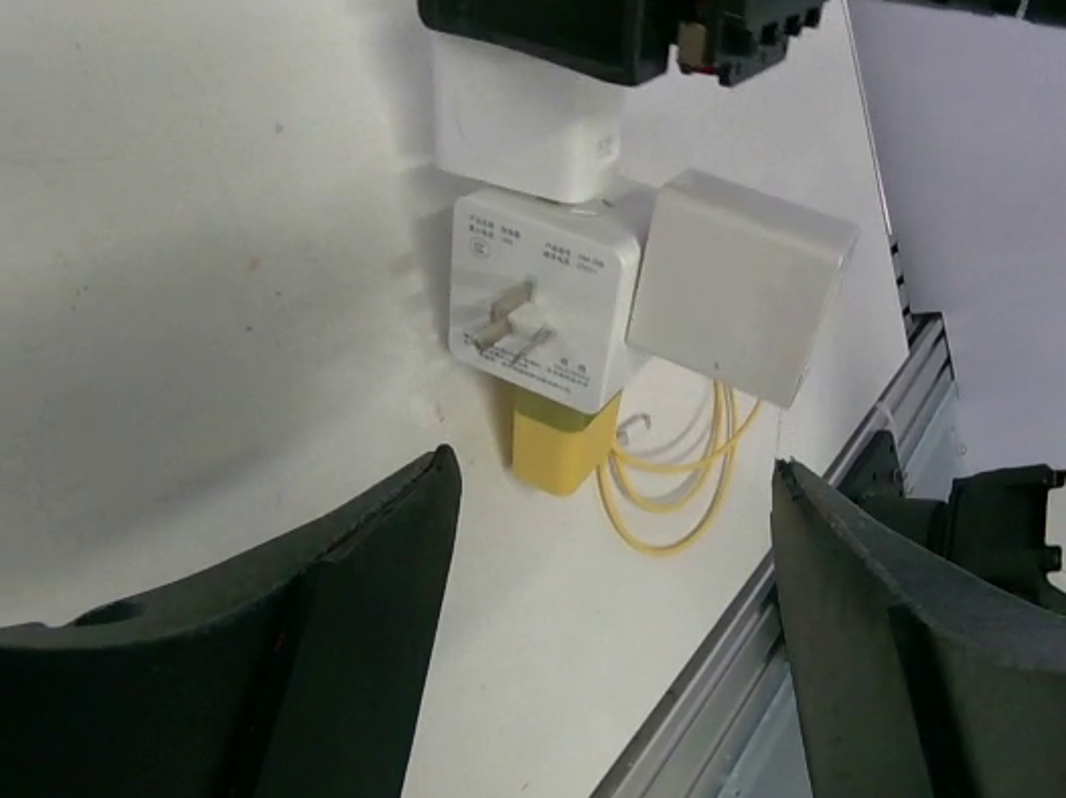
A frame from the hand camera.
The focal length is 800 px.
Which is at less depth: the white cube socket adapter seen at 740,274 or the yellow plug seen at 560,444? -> white cube socket adapter
